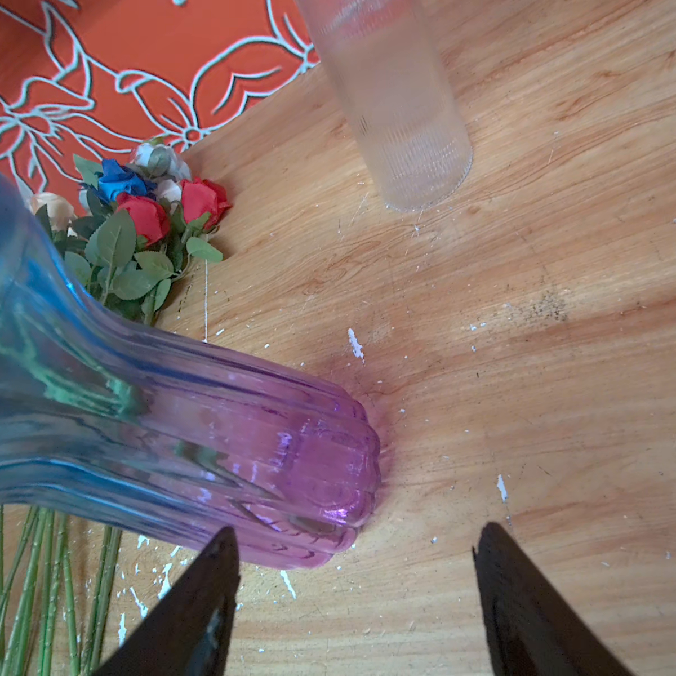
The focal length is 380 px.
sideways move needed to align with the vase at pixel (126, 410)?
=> left: 7.2 cm
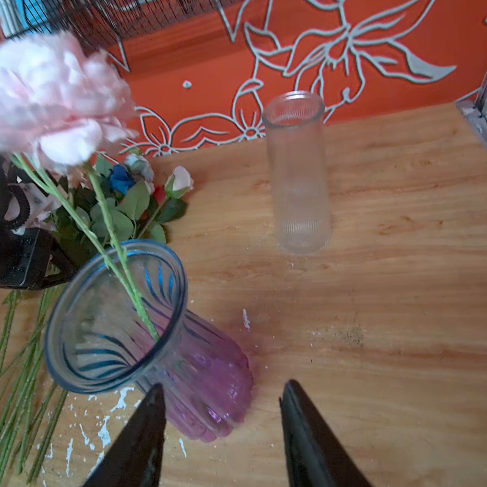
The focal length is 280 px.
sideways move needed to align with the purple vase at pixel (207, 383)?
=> left: 1.4 cm
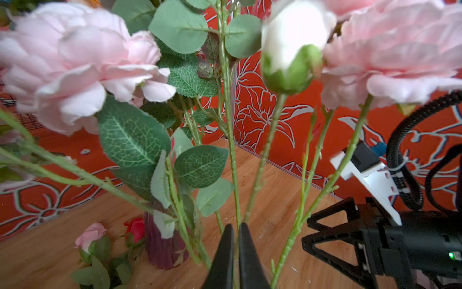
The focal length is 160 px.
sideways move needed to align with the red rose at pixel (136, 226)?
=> left: 22.9 cm
